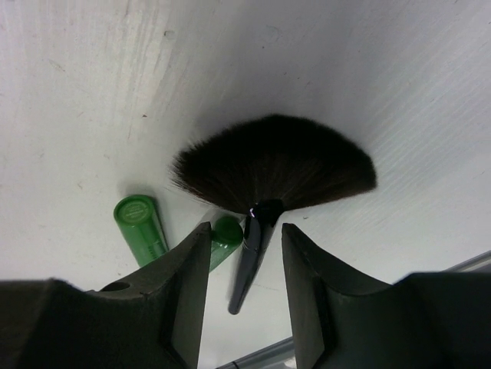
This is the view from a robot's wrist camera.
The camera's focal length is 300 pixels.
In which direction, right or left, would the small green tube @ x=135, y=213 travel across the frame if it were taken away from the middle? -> left
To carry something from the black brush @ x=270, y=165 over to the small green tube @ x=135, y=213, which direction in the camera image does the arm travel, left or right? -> left
